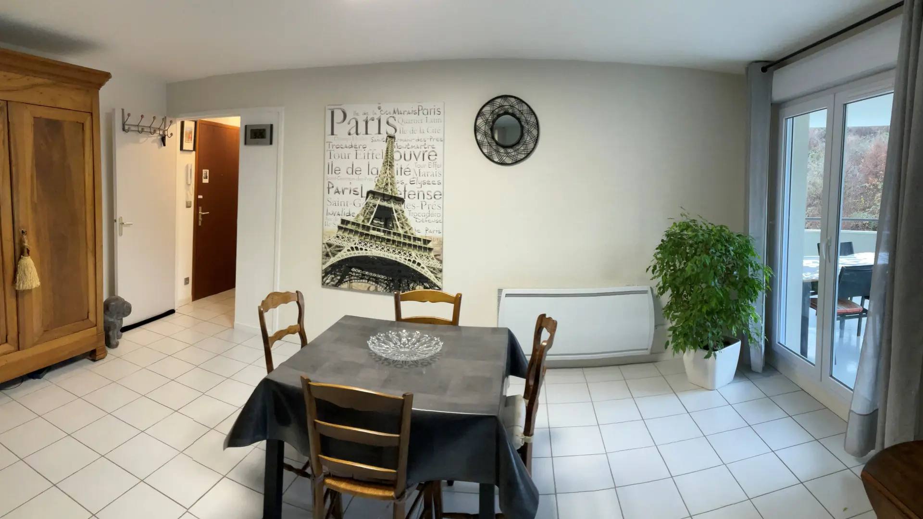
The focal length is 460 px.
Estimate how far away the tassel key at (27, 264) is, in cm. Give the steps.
Opposite edges: (25, 229), (25, 290)
Actual size ~ 37.8 cm
Size in pixels = 290 - 229 = 61 px
Depth = focal length * actual size / size in pixels = 460 * 37.8 / 61 = 285.0 cm
